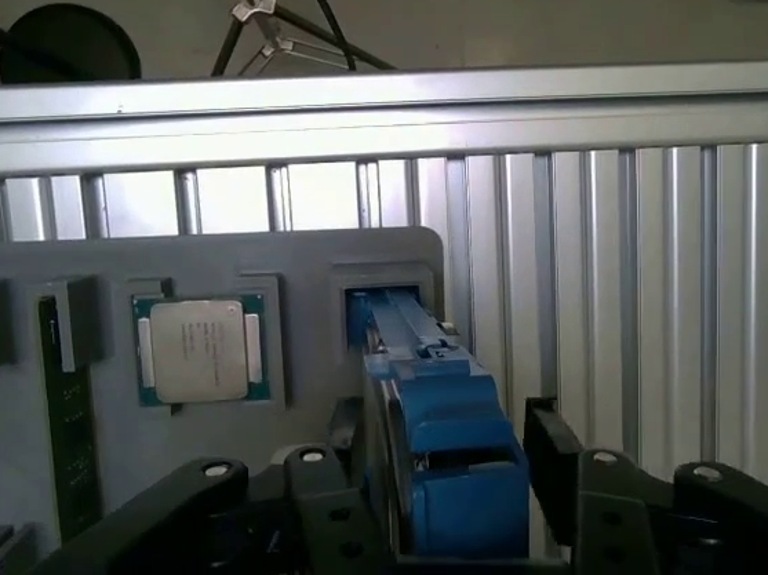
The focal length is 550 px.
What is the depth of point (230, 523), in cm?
10.3
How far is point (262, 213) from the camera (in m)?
0.25
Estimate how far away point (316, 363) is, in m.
0.24
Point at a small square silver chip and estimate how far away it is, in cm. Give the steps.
Pixel: (199, 335)
Edges: (195, 301), (202, 402)
Span in the image = √((202 - 195)² + (402 - 301)²) = 101 px
True span ≈ 4.3 cm
Distance from the camera = focal length × true span / span in the image = 550 × 4.3 / 101 = 23.4 cm
